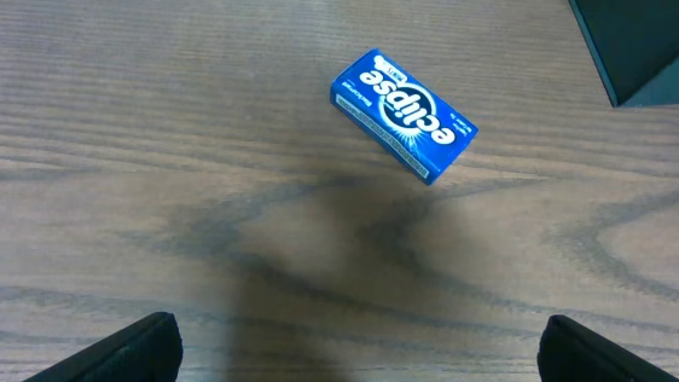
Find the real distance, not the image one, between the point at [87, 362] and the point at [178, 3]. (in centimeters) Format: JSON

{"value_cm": 25.1}

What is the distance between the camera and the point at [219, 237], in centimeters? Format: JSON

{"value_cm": 20.4}

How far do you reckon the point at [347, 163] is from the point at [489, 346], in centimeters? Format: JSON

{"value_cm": 12.0}

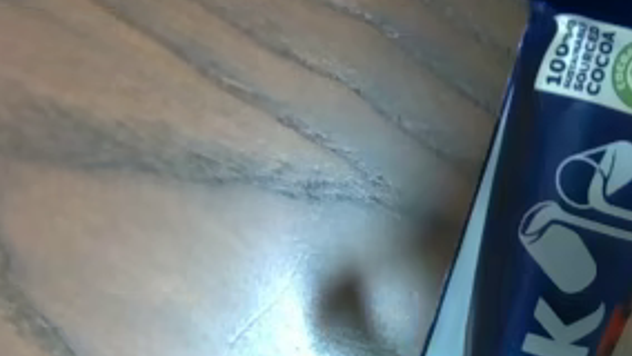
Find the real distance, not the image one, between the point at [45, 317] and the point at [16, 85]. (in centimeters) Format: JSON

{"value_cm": 4.8}

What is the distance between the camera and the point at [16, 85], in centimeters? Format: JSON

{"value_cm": 15.6}

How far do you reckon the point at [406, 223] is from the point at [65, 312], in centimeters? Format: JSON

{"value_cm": 7.7}

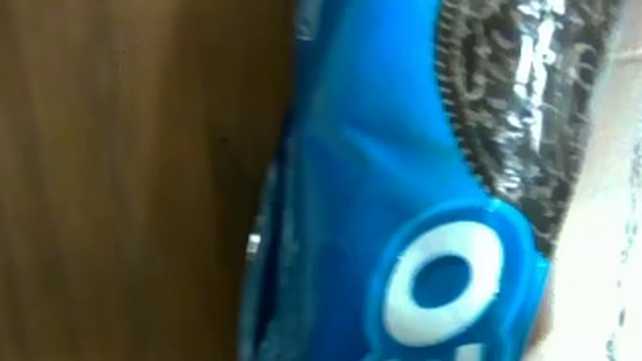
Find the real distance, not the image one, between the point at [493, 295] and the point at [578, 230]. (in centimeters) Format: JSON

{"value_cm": 4.7}

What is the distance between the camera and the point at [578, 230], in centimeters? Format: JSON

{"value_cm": 11.6}

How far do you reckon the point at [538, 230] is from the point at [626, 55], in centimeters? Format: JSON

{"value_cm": 5.1}

